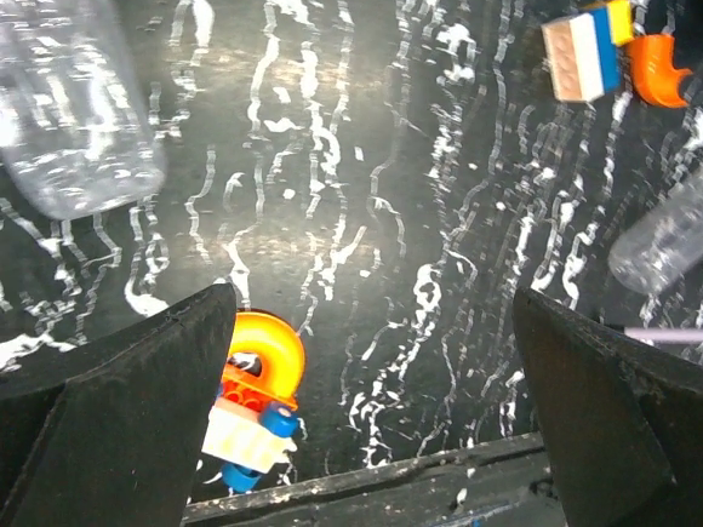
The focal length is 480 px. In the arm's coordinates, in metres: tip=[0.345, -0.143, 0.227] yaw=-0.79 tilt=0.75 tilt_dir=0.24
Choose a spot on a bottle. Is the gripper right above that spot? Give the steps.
Bottle: pixel (701, 211)
Spot straight below the gripper: (246, 198)
Offset right in the image ≈ 0.423 m
Offset up in the image ≈ -0.029 m
Image right, in the arm's axes = (cos(yaw), sin(yaw)) = (cos(-0.79), sin(-0.79)) = (0.704, -0.710)
Image up, in the arm's axes = (-sin(yaw), cos(yaw)) = (0.710, 0.704)
Move = offset right * image right + offset up * image up = 0.423 * (0.704, -0.710) + (-0.029) * (0.710, 0.704) = (0.277, -0.321) m
Target = tip + move = (0.345, -0.143) + (0.277, -0.321) = (0.622, -0.464) m
Length of the move = sqrt(0.277^2 + (-0.321)^2) = 0.424 m
Lined up (within 0.02 m)? 0.424 >= 0.02, so no
